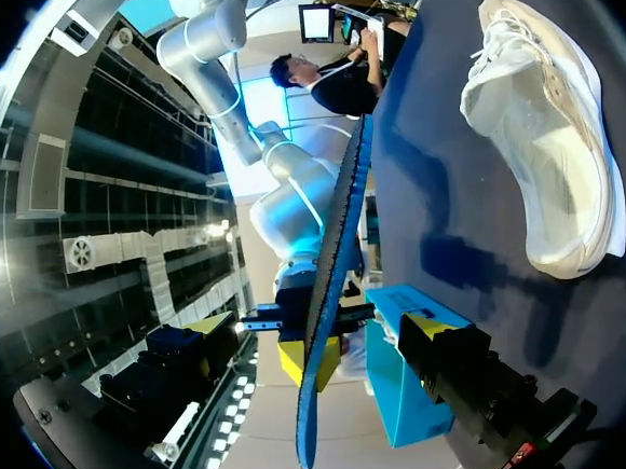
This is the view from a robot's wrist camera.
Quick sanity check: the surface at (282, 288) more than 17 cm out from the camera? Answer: Yes.
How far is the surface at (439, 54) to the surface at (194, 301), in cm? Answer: Close to 594.5 cm.
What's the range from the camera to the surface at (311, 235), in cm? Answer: It's about 36.7 cm away.
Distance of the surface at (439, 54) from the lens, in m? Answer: The camera is 0.275 m from the surface at (439, 54).
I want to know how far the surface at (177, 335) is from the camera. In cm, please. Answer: The camera is 6.9 cm from the surface at (177, 335).
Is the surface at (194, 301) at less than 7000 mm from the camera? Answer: Yes.
